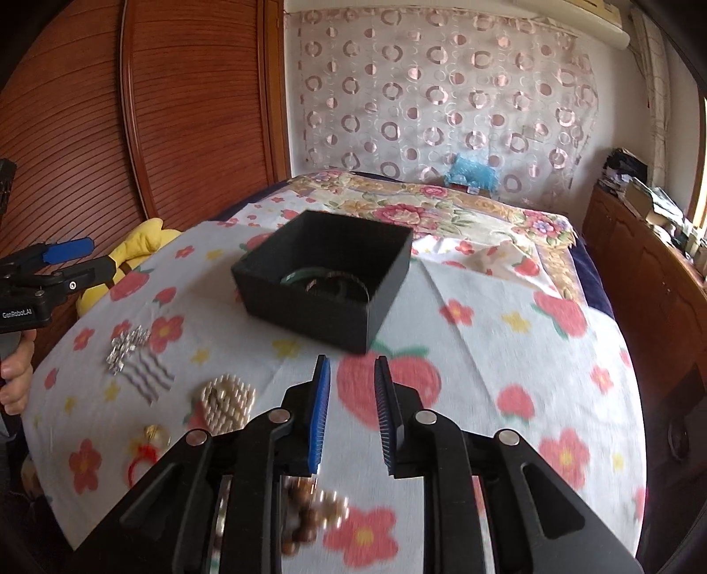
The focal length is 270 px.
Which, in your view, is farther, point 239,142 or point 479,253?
point 239,142

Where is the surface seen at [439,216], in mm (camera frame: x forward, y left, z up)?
(1075, -368, 344)

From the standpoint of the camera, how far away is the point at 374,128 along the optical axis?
1778 millimetres

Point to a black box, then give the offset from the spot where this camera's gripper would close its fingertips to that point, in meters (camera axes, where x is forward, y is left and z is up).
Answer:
[325, 283], offset (0.125, 0.026, 0.050)

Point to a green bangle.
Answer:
(295, 276)

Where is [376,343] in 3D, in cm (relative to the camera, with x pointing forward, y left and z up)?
(22.9, -2.1, -3.9)

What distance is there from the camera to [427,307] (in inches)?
10.25

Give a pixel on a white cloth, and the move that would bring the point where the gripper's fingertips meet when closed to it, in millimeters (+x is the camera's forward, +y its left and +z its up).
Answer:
[486, 353], offset (84, -116, -13)

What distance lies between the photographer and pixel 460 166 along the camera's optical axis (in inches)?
67.53

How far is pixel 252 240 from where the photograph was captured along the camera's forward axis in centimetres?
37.1

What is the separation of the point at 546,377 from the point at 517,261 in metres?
0.582

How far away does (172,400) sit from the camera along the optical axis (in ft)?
0.588

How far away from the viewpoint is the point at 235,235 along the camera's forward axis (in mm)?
388

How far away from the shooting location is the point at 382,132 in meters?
1.776

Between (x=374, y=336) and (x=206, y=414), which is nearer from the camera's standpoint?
(x=206, y=414)

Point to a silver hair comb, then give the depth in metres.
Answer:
(135, 356), 0.211 metres

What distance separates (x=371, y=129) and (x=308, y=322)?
80.62 inches

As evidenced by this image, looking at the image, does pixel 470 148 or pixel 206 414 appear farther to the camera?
pixel 470 148

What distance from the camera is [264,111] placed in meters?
1.039

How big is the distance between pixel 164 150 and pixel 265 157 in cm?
59.7

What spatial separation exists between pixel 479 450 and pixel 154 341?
293 millimetres
